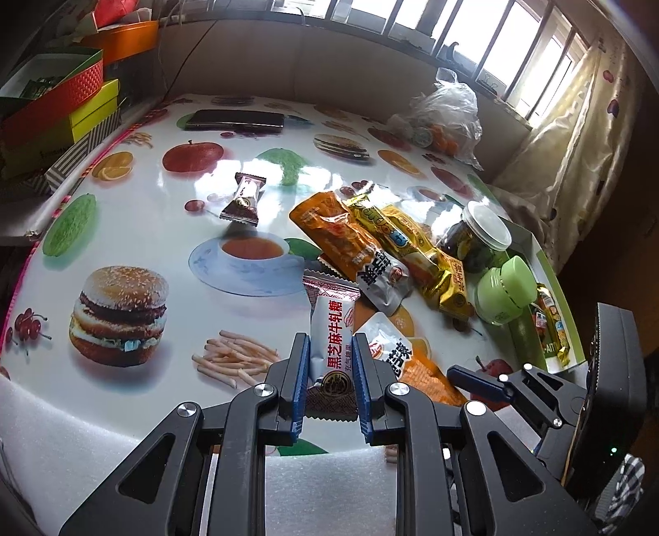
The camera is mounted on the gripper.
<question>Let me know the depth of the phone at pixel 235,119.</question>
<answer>33.2 cm.</answer>
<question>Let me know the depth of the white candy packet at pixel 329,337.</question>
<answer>11.5 cm.</answer>
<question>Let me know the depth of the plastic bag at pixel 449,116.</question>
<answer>41.9 cm.</answer>
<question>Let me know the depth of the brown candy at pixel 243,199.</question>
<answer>21.5 cm.</answer>
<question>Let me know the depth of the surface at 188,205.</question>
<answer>21.7 cm.</answer>
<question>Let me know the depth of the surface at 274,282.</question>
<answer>19.6 cm.</answer>
